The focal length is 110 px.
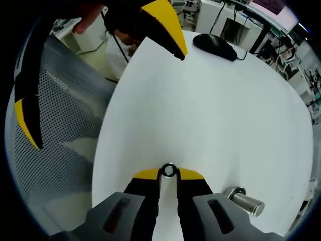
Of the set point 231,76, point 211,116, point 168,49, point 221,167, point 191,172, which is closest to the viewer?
point 168,49

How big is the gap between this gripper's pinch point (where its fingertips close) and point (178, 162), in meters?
0.02

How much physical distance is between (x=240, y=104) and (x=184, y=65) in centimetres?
12.1

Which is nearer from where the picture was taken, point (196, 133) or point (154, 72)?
point (196, 133)

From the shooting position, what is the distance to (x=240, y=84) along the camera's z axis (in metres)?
0.16

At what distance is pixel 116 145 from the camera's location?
134 millimetres

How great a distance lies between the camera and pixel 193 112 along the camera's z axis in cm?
14.5

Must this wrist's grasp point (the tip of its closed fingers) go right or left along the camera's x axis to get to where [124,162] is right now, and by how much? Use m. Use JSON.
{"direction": "left", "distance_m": 0.057}

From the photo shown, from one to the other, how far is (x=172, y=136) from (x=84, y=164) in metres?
0.14

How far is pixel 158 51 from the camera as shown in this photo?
0.606 ft

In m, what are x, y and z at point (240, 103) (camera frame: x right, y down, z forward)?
(0.134, -0.034, 0.150)

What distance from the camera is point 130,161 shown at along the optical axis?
127mm

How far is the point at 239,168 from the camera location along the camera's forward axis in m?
0.12

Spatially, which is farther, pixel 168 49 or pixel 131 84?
pixel 131 84

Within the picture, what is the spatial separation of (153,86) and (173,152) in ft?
0.33

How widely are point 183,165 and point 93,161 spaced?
0.14 m

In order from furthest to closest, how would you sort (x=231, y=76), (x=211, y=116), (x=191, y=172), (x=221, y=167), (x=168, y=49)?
(x=231, y=76), (x=211, y=116), (x=221, y=167), (x=191, y=172), (x=168, y=49)

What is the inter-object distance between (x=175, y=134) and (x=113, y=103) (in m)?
0.11

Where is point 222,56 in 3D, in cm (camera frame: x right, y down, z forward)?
(13.1, -14.9, 18.0)

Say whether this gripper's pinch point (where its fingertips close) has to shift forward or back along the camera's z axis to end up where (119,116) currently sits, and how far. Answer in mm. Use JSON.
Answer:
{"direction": "forward", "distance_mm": 20}

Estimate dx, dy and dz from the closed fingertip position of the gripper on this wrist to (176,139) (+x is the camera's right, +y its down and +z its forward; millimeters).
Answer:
(11, -40, 9)

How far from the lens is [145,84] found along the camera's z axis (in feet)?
0.53

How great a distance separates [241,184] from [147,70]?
0.810 ft

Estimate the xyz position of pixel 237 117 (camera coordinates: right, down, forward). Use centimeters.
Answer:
(11.8, -0.8, 14.3)

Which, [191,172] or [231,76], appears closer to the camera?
[191,172]

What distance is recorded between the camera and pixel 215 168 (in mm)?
123

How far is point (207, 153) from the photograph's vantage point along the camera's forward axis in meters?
0.13
